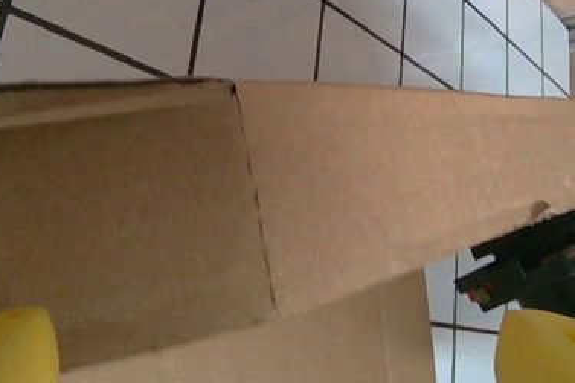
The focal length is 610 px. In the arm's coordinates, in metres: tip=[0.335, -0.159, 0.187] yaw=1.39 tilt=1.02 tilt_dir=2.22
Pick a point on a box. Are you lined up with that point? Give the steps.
Box: at (220, 240)
Spot straight below the gripper: (174, 325)
Gap right in the picture ≈ 0.007 m
Gap up in the picture ≈ 0.016 m
Picture right, in the arm's axes = (cos(yaw), sin(yaw)) = (cos(1.39), sin(1.39)) = (0.180, 0.984)
Picture up, in the arm's axes = (-sin(yaw), cos(yaw)) = (-0.984, 0.180)
Move = gap right · picture right + gap up · picture up = 0.007 · (0.180, 0.984) + 0.016 · (-0.984, 0.180) = (-0.014, 0.010) m
New position = tip + move = (0.335, -0.159) + (-0.014, 0.010) = (0.321, -0.149) m
Distance to move = √((-0.014)² + 0.010²) = 0.017 m
Lined up (within 0.02 m)? 0.017 < 0.02, so yes
